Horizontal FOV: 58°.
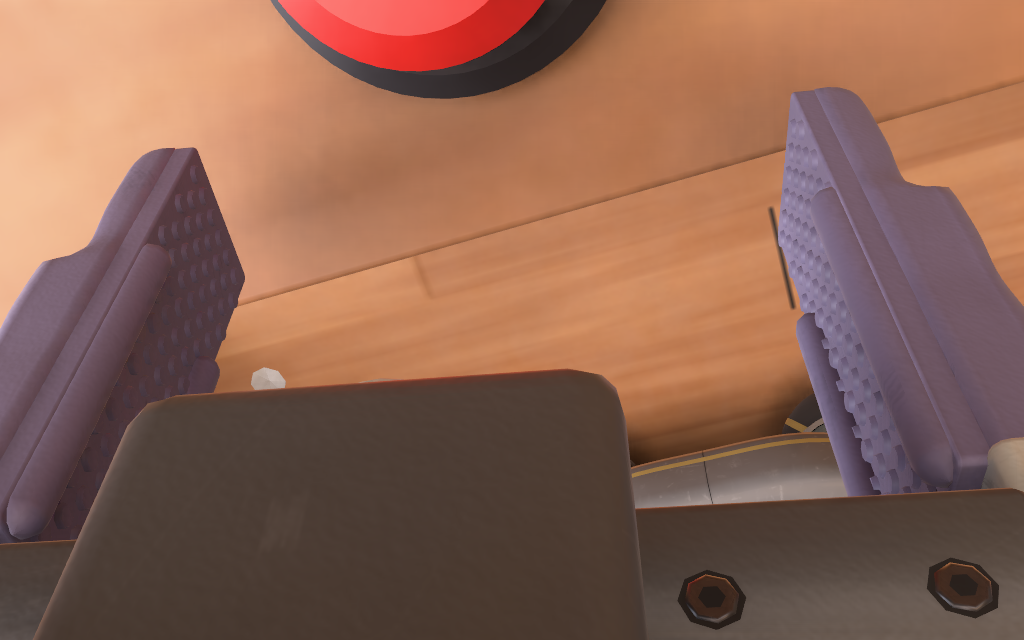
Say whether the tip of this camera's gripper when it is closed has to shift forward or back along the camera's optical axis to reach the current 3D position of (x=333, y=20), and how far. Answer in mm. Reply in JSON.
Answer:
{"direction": "back", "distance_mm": 26}

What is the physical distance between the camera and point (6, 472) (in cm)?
10.0

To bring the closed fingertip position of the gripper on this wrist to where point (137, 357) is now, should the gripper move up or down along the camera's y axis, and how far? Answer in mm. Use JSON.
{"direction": "down", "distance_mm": 27}

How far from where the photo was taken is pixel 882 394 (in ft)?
0.326

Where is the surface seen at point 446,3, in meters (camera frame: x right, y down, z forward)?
(-0.009, -0.044, 0.128)

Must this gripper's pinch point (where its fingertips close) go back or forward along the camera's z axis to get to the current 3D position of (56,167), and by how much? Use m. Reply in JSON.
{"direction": "forward", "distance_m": 0.023}

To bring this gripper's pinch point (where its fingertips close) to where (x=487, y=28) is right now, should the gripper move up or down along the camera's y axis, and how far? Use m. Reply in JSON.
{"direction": "up", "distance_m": 0.020}

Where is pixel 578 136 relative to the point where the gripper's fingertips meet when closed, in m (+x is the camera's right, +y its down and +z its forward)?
(0.015, -0.012, 0.012)

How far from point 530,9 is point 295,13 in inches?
1.35

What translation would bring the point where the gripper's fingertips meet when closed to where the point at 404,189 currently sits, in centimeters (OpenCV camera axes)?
(-1.8, -0.3, 1.9)

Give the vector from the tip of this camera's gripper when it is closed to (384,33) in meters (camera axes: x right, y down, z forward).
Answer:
(-0.015, -0.019, -0.027)

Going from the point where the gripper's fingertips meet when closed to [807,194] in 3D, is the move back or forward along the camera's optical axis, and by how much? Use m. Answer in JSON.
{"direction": "back", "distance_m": 0.019}

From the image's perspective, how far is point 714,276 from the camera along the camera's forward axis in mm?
1169

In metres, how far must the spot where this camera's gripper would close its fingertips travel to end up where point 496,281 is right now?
1.042

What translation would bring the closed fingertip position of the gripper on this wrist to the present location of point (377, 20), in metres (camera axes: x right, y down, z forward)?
(-0.016, -0.020, -0.027)

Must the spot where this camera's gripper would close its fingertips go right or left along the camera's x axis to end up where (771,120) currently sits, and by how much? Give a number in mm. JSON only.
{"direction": "right", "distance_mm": 49}

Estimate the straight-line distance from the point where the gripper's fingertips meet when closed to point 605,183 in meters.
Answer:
0.025

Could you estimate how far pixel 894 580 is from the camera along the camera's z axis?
67 millimetres

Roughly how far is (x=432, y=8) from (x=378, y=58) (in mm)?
13
